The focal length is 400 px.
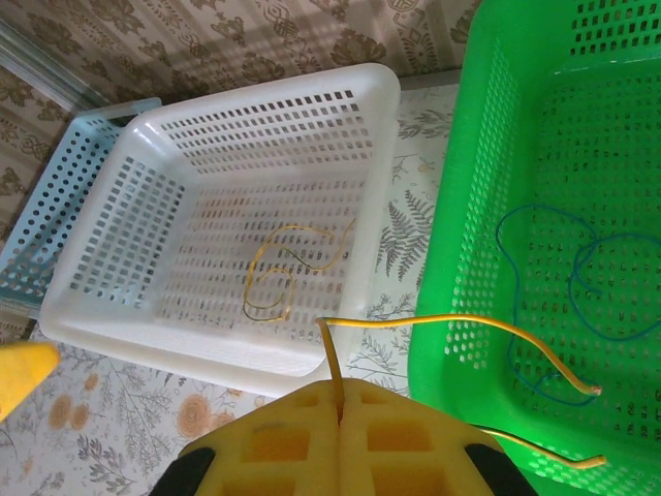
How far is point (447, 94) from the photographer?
422 mm

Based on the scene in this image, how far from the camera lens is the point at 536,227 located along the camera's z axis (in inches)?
12.41

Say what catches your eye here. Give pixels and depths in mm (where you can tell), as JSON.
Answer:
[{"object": "fine blue cord", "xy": [575, 271]}, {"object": "yellow wire", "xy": [455, 318]}, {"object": "green basket", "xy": [454, 207], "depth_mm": 257}]

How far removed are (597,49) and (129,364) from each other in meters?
0.563

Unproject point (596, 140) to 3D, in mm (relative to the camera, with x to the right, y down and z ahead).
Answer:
(212, -87, 322)

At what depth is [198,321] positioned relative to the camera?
0.434 m

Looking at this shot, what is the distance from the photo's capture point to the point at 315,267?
1.291ft

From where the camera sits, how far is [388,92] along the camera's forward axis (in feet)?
1.003

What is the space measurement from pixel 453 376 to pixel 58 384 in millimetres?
509

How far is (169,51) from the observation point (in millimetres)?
543

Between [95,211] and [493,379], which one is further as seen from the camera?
[95,211]

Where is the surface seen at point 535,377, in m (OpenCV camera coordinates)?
(0.140, 0.090, 0.277)

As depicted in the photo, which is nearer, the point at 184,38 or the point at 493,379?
the point at 493,379

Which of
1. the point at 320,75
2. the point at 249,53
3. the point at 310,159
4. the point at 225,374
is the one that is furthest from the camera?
the point at 249,53

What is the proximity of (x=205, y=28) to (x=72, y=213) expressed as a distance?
1.126 feet

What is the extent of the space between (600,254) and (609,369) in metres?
0.080

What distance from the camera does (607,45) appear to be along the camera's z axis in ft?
1.080

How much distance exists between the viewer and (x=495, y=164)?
304 millimetres
